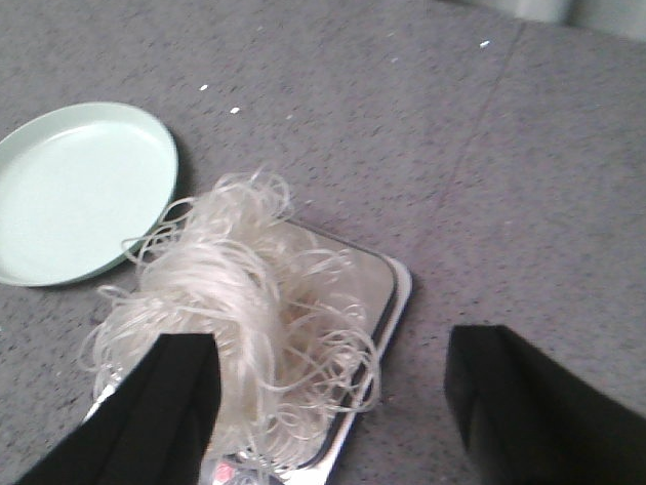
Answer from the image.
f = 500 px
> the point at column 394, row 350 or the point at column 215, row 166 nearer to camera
point at column 394, row 350
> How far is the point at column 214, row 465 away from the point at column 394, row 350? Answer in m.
0.131
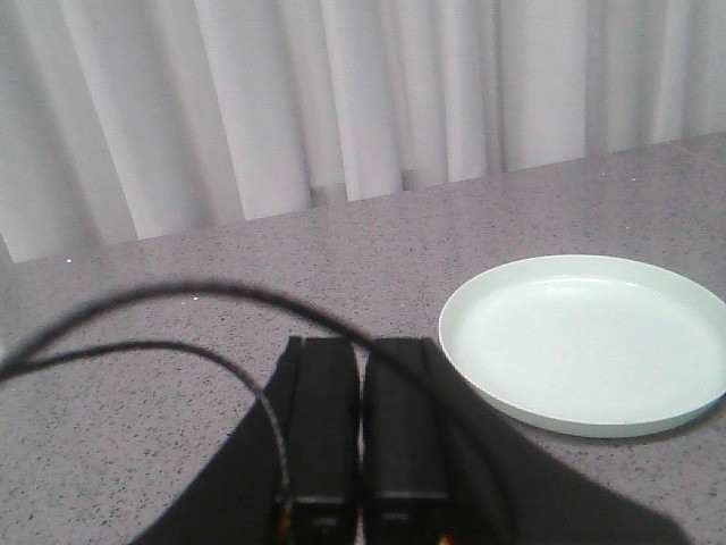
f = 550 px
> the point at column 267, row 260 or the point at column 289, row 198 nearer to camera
point at column 267, row 260
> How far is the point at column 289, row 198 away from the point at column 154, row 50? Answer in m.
0.223
